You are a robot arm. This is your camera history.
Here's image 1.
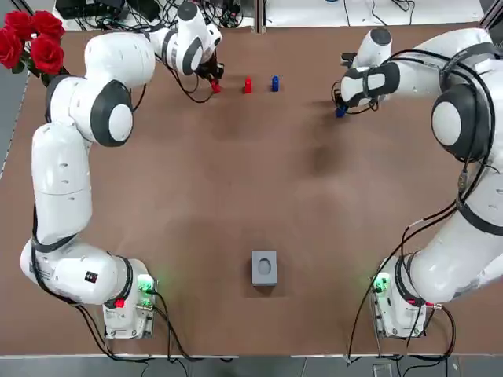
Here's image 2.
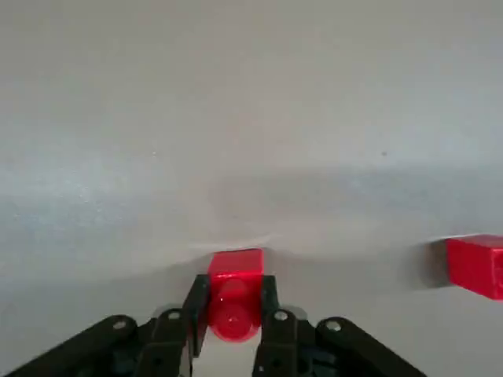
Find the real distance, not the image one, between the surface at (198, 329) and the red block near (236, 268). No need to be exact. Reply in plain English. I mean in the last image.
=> The Euclidean distance from the surface at (198, 329) to the red block near (236, 268) measures 47 mm.
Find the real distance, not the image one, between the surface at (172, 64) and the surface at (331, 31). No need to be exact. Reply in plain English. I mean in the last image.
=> The vector from the surface at (172, 64) to the surface at (331, 31) has a length of 110 mm.
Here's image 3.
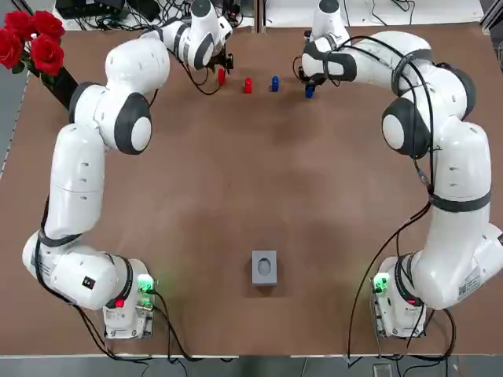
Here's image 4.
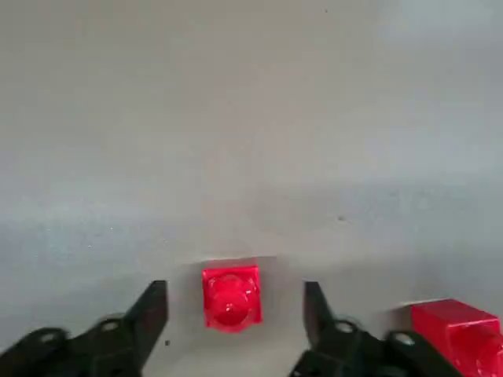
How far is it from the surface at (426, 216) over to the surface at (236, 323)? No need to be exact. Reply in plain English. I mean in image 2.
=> Taking depth into account, the surface at (426, 216) and the surface at (236, 323) are 151 mm apart.
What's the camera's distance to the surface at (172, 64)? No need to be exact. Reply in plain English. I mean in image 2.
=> The depth at the surface at (172, 64) is 199 mm.
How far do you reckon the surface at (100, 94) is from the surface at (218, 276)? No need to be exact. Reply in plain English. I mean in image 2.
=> Straight-line distance, the surface at (100, 94) to the surface at (218, 276): 139 mm.
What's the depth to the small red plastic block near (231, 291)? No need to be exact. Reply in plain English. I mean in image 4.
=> The depth of the small red plastic block near (231, 291) is 160 mm.
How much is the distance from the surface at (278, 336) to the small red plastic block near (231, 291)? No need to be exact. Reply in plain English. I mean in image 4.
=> The estimated distance from the small red plastic block near (231, 291) to the surface at (278, 336) is 65 mm.
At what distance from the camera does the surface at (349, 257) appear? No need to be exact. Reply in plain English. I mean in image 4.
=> The z-distance from the camera to the surface at (349, 257) is 207 mm.
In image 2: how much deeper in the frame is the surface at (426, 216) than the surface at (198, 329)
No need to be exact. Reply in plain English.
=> The extra depth of the surface at (426, 216) over the surface at (198, 329) is 90 mm.
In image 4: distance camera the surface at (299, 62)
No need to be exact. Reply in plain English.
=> Relative to the camera, the surface at (299, 62) sits at a depth of 220 mm.
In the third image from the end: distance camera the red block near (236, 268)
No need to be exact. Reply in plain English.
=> The range from the camera to the red block near (236, 268) is 162 mm.
